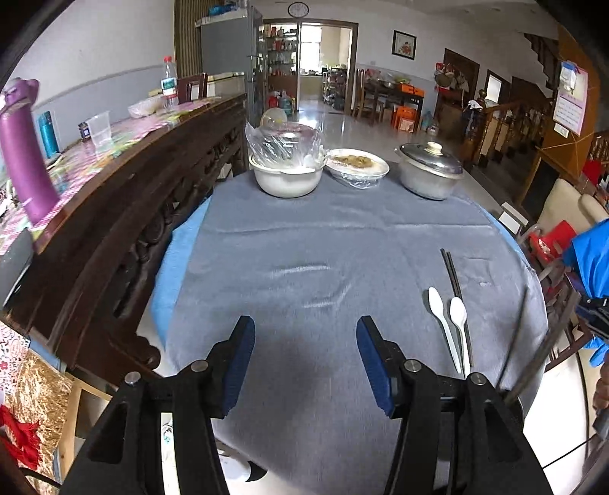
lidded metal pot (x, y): (428,175)
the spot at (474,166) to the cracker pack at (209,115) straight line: Not in this picture
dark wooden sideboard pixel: (114,213)
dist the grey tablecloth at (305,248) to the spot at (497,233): 54.7 cm
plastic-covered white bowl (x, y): (287,176)
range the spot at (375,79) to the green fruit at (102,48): Not in this picture
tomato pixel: Tomato not found
